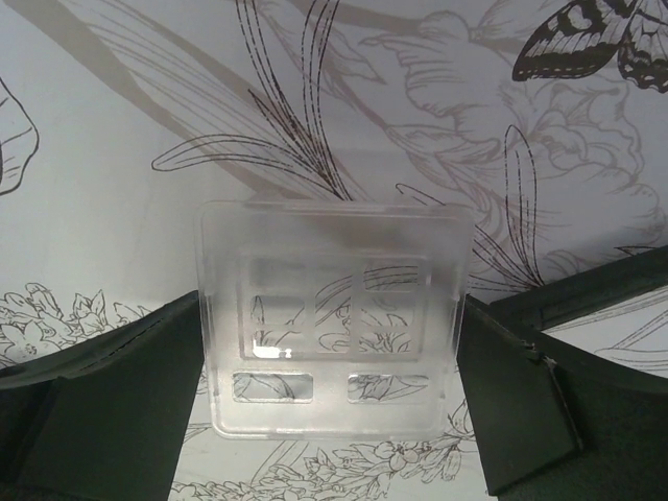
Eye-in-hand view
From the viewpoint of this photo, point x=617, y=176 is 14.1 centimetres away.
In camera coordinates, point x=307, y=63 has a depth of 12.7 centimetres.
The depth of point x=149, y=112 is 13.0 centimetres.
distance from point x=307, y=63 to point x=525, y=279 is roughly 10.8 centimetres
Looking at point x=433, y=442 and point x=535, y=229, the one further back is point x=433, y=442.
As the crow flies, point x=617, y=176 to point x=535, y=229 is 3.2 centimetres.
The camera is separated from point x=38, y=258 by 14.5 centimetres.
